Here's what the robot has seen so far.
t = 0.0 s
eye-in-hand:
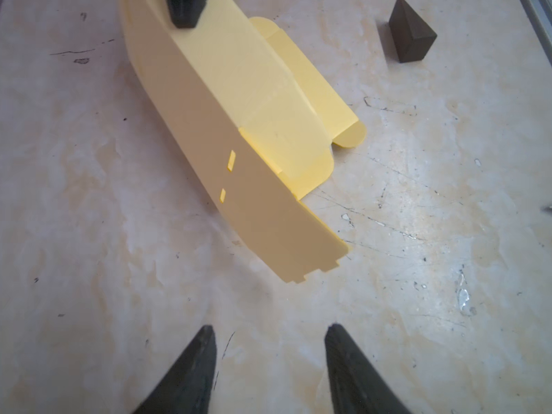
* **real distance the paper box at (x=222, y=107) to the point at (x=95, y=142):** 0.237 meters
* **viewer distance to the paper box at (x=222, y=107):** 0.132 meters
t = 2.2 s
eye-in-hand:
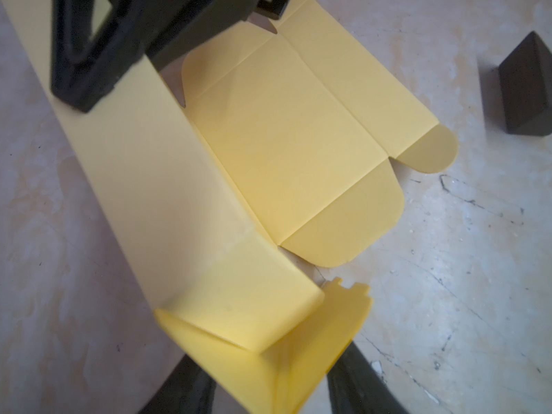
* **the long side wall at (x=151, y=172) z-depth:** 0.074 meters
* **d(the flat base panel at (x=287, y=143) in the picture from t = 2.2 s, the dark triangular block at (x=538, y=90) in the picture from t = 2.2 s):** 0.170 meters
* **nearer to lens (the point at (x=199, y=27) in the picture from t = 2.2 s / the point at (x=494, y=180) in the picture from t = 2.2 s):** the point at (x=199, y=27) in the picture from t = 2.2 s
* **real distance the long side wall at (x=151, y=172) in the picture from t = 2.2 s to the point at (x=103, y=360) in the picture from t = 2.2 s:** 0.162 meters
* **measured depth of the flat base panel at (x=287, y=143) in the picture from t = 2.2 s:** 0.169 meters
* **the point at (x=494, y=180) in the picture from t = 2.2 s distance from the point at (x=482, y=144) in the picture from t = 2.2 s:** 0.027 meters
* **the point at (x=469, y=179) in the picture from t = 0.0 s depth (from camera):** 0.233 meters
